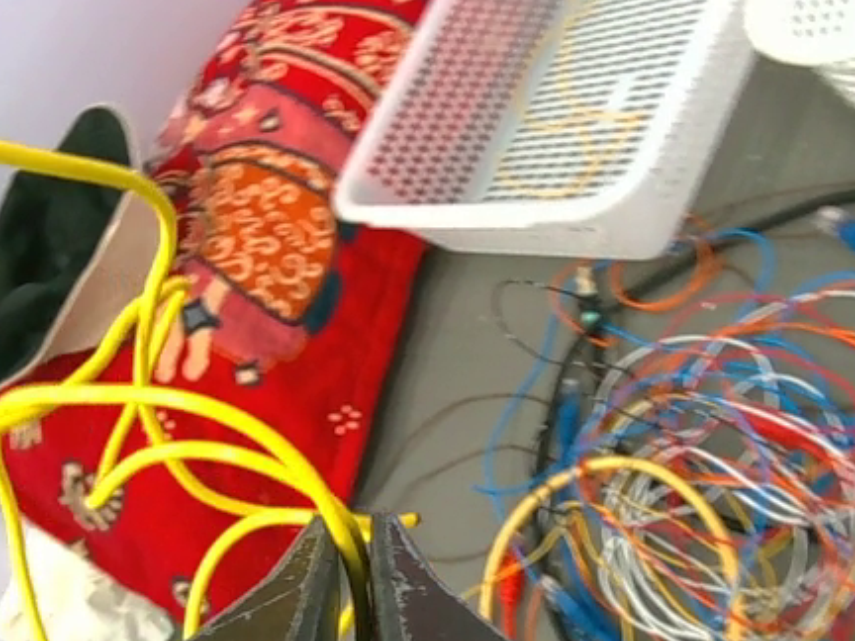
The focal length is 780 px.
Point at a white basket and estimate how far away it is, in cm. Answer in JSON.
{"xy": [547, 121], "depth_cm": 61.5}
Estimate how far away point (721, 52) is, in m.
0.427
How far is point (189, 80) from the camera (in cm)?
84.0
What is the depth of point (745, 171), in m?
0.482
